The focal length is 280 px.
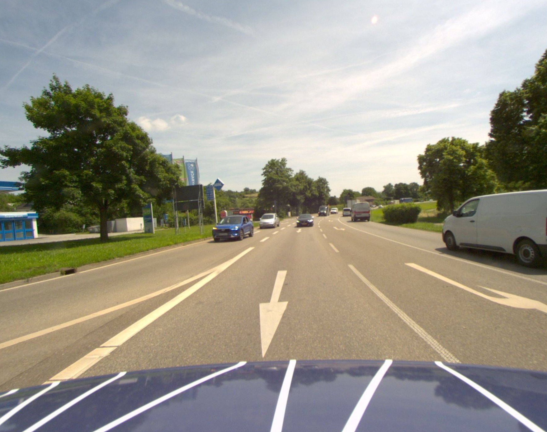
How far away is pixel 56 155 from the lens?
19250 mm

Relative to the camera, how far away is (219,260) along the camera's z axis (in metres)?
11.4

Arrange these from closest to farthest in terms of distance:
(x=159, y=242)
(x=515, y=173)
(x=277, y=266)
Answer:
(x=277, y=266)
(x=515, y=173)
(x=159, y=242)

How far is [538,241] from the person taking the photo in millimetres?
5970

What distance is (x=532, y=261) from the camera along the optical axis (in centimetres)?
616

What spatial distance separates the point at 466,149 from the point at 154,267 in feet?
101

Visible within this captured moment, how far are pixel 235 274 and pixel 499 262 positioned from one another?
7804mm

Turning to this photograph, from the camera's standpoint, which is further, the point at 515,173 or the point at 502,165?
the point at 515,173

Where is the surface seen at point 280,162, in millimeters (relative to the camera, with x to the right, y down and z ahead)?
(2138, -13035, 69949)

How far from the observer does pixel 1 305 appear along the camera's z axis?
707 centimetres

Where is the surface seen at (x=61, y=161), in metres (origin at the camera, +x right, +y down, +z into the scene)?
(-15.41, -3.96, 22.10)

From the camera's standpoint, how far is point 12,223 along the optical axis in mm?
45673

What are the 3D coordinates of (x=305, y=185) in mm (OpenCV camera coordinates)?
(9257, -8426, 78011)

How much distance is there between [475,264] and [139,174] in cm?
2343

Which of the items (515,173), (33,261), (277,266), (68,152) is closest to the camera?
(277,266)

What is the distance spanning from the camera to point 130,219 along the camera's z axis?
51895 millimetres

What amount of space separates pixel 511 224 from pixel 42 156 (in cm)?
2491

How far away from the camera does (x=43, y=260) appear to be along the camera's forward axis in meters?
12.7

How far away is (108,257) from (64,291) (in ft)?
15.7

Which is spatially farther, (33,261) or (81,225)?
(81,225)

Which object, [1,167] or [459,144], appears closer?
[1,167]

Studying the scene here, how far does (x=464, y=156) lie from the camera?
26654mm

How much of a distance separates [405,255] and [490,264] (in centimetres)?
274
